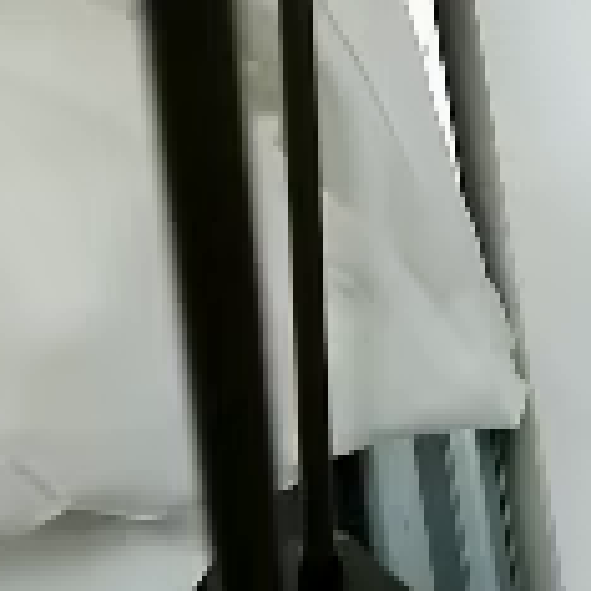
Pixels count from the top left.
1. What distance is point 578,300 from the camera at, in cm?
30.5 cm.
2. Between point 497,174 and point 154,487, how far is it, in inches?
4.9 in.
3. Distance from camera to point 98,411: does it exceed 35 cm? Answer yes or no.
No.
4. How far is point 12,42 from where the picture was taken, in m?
0.240 m.
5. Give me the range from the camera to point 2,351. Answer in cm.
22.2 cm.
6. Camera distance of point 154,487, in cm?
23.4 cm.
